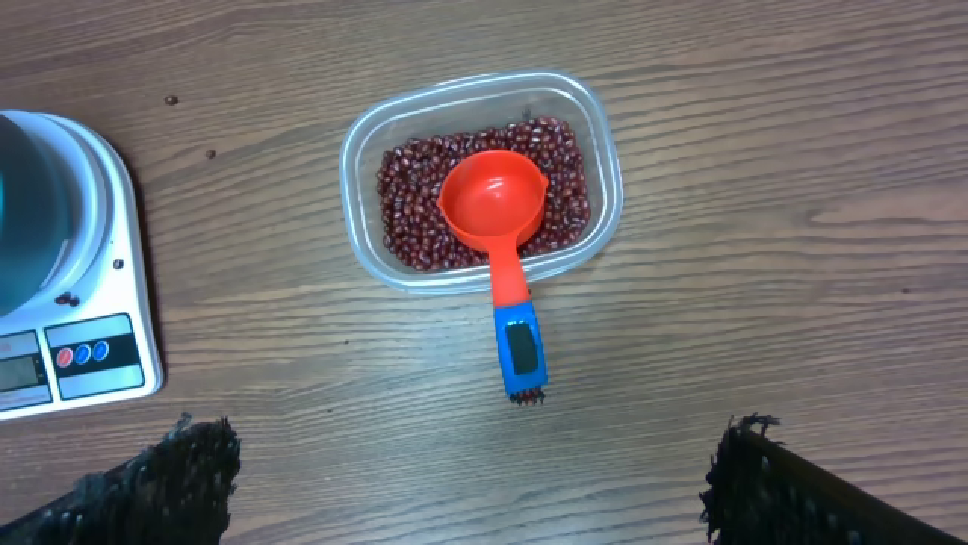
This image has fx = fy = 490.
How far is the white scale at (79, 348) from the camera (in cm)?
36.0
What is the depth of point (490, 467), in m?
0.342
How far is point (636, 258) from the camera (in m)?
0.340
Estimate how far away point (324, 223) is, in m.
0.363
